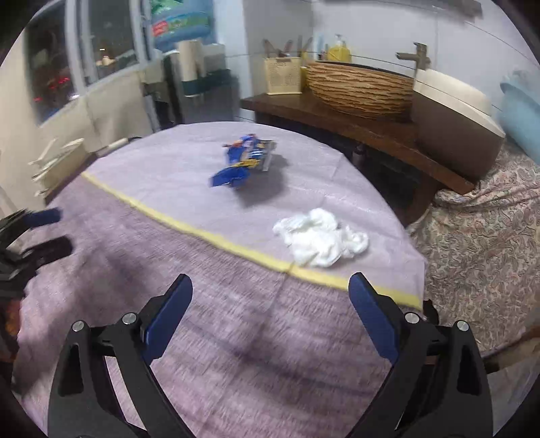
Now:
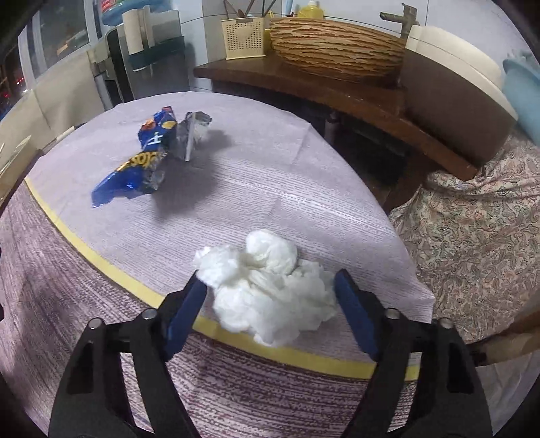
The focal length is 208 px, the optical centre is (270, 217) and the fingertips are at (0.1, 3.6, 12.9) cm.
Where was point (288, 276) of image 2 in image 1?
[334, 230]
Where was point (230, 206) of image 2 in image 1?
[294, 200]
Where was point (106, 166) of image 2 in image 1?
[188, 170]
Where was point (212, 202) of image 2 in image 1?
[281, 197]
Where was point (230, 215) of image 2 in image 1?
[294, 205]
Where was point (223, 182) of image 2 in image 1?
[287, 187]
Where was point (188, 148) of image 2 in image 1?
[267, 162]
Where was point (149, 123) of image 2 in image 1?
[238, 143]
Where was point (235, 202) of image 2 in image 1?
[297, 198]
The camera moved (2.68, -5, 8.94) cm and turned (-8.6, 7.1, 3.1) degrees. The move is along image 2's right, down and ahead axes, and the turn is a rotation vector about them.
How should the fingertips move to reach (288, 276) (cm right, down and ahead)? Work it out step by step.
Match in image 1: (334, 230)
Lens distortion: small
With the camera's turn undone = (334, 230) rotated by (8.6, -7.1, -3.1) degrees = (307, 196)
Shift in y = 196 − 276 = -80 px
Pixels from centre = 196 − 217 = -21 px
Depth = (focal length × move down − pixels from centre × move ahead) ÷ shift = (208 × (-5) − (-21) × 8.94) ÷ (-80) = (-1040 − (-187.74)) ÷ (-80) = -852.26 ÷ (-80) = 10.7 cm
Right of the camera = (x − centre x) × depth ÷ focal length = (288 − 270) × 10.7 ÷ 208 = 0.9 cm
Down from the camera = (y − centre y) × depth ÷ focal length = (276 − 217) × 10.7 ÷ 208 = 3.0 cm
Offset = (right, down, depth) − fingertips = (0.9, 3.0, 10.7) − (0.1, 3.6, 12.9) = (0.8, -0.6, -2.2) cm
Between the fingers? maybe
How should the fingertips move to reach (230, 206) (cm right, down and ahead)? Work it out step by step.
Match in image 1: (294, 200)
Lens distortion: small
With the camera's turn undone = (294, 200) rotated by (8.6, -7.1, -3.1) degrees = (267, 168)
Shift in y = 168 − 206 = -38 px
Pixels from centre = 168 − 217 = -49 px
Depth = (focal length × move down − pixels from centre × move ahead) ÷ shift = (208 × (-5) − (-49) × 8.94) ÷ (-38) = (-1040 − (-438.06)) ÷ (-38) = -601.94 ÷ (-38) = 15.8 cm
Right of the camera = (x − centre x) × depth ÷ focal length = (230 − 270) × 15.8 ÷ 208 = -3.0 cm
Down from the camera = (y − centre y) × depth ÷ focal length = (206 − 217) × 15.8 ÷ 208 = -0.8 cm
Offset = (right, down, depth) − fingertips = (-3.0, -0.8, 15.8) − (0.1, 3.6, 12.9) = (-3.1, -4.4, 2.9) cm
Between the fingers? no
